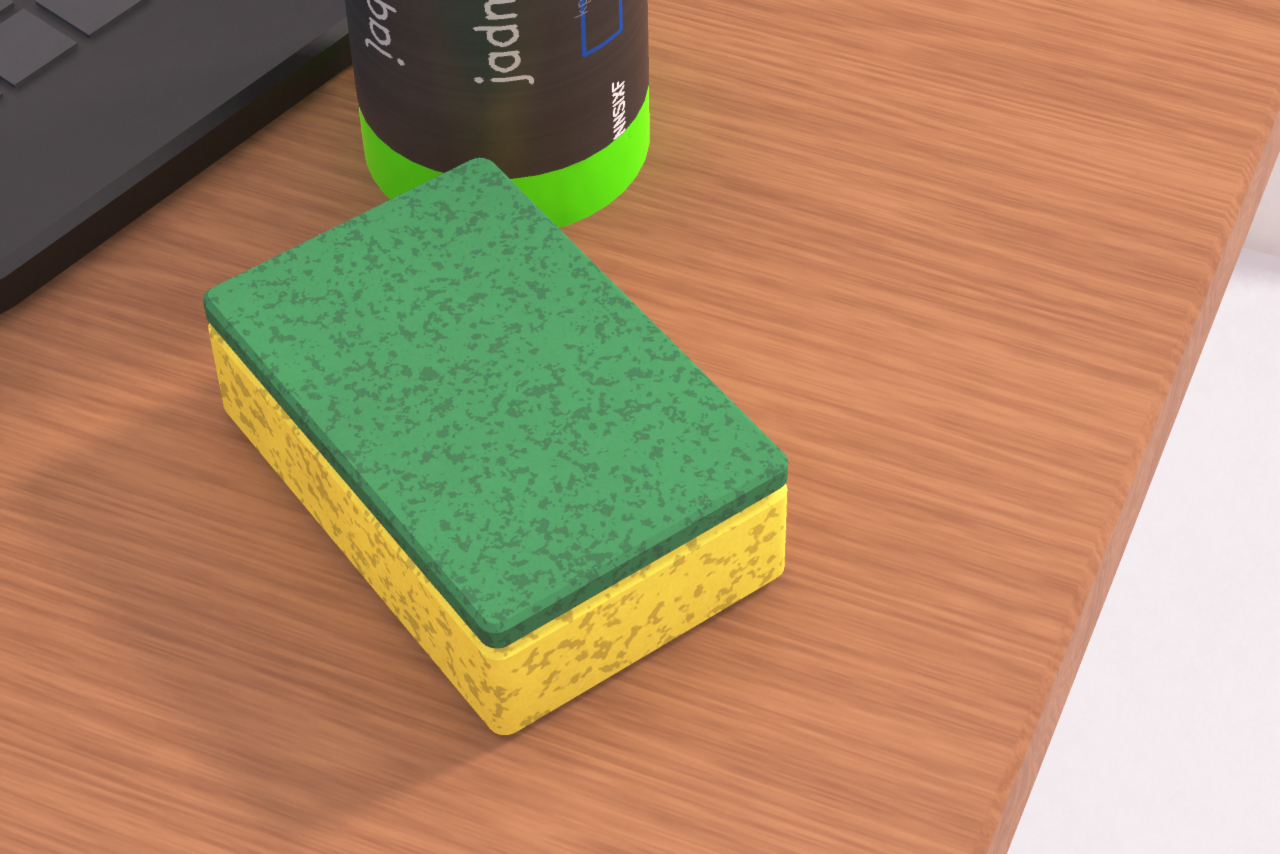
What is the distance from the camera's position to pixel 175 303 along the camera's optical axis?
50.5 cm

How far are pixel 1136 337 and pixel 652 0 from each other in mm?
129

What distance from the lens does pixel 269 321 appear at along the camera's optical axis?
0.460 m

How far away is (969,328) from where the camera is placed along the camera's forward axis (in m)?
0.498

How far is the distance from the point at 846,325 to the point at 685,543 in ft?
0.259

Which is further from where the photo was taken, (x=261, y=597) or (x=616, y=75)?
(x=616, y=75)

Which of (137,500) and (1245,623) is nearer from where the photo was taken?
(137,500)

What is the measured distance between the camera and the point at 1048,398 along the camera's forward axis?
486 mm

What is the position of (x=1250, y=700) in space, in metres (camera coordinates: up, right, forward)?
(-0.127, 0.283, 1.267)

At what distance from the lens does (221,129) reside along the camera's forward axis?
1.717 feet

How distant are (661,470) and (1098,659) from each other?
34.58 inches

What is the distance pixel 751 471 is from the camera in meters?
0.437

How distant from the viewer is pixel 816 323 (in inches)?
19.65

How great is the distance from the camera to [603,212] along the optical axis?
519 millimetres

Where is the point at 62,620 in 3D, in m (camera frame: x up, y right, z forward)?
(-0.032, -0.096, 0.457)

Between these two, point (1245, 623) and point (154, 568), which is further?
point (1245, 623)

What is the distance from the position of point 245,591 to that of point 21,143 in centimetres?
11.1
